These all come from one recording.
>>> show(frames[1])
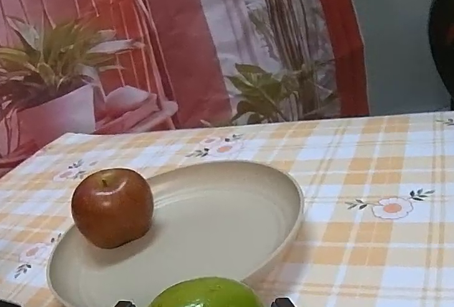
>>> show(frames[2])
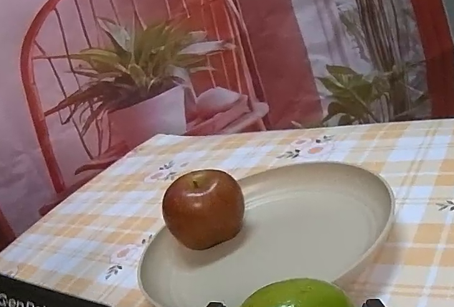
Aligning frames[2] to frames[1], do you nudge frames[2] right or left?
left
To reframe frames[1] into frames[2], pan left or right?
left
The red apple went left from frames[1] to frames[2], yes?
no
